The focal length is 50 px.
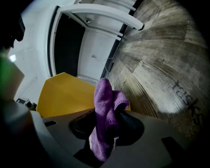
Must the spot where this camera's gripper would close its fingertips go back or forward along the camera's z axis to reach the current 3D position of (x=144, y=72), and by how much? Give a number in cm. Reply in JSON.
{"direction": "forward", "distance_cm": 5.1}

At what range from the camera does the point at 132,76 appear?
226mm

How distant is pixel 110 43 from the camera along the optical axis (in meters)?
0.83

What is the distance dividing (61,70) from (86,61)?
61.4 cm

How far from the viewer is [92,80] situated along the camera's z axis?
1308 mm

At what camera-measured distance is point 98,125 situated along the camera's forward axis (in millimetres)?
73

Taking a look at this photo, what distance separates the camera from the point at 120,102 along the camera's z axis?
0.266ft

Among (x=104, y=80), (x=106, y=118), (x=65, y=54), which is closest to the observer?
(x=106, y=118)

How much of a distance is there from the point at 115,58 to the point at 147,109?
76.5 centimetres

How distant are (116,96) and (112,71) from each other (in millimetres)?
587

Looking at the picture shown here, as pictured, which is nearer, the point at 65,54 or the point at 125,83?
the point at 125,83

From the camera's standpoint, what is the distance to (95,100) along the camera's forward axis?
0.09 meters

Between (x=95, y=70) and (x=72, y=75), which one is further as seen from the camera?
(x=95, y=70)

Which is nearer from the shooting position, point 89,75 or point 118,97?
point 118,97

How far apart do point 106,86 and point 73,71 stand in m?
1.15

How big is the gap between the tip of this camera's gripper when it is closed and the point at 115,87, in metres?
0.30

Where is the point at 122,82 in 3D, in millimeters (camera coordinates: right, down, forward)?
(103, -14, 304)

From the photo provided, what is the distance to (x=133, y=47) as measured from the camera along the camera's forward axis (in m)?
0.28

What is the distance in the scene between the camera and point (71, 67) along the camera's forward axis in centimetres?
79.3

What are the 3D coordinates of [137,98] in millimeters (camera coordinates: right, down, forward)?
(111, 50, 160)

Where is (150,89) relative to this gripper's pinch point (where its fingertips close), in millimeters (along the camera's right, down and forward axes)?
(139, -40, 14)

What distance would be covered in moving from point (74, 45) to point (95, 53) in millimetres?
447

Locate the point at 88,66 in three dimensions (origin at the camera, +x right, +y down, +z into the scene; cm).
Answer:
(-43.0, -44.1, 111.4)

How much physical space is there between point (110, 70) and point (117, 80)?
446 mm

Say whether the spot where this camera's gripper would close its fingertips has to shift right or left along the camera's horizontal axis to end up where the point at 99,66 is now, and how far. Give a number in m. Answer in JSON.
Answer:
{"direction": "left", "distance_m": 0.160}

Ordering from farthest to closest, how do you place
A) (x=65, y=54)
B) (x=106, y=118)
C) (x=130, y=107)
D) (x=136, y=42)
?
(x=65, y=54), (x=136, y=42), (x=130, y=107), (x=106, y=118)

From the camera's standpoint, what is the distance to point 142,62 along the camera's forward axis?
175mm
